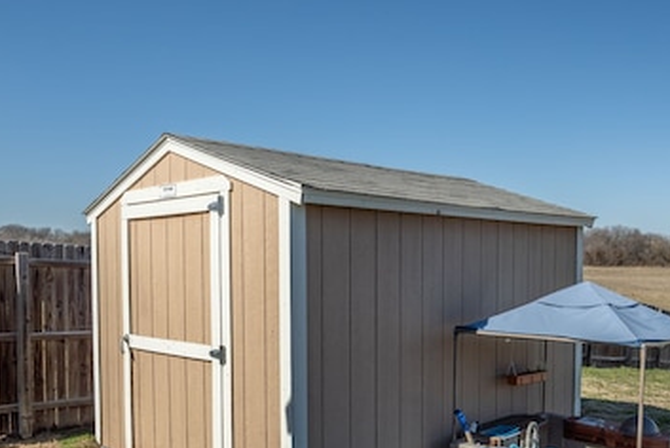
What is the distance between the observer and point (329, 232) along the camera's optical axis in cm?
420

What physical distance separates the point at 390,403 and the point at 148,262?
94.6 inches

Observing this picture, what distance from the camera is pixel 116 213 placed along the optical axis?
5868 millimetres

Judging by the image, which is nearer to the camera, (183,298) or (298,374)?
(298,374)

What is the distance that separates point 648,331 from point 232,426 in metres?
3.05

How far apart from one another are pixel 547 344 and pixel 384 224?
2597 millimetres

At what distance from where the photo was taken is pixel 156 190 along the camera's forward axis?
5.26 metres

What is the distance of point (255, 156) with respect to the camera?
203 inches

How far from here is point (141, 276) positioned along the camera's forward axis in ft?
18.0

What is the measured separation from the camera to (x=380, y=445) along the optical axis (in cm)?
444

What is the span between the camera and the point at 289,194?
400 cm

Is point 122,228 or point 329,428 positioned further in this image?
point 122,228

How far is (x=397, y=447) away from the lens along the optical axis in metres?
4.56

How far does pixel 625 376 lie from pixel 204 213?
34.2 feet

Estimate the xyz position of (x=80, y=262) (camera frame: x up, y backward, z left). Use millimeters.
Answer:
(-483, -7459, 2994)

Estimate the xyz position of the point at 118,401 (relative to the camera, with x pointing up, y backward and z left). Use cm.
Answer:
(-169, -581, 204)

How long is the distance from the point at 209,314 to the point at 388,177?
2211 millimetres

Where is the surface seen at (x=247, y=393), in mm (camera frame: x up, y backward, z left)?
(-1206, -4295, 615)

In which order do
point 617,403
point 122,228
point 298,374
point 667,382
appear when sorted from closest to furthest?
1. point 298,374
2. point 122,228
3. point 617,403
4. point 667,382

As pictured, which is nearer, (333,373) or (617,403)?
(333,373)

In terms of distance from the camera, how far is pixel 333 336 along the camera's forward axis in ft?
13.7

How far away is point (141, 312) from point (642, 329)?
4.08 m

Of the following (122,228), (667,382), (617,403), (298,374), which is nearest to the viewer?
(298,374)
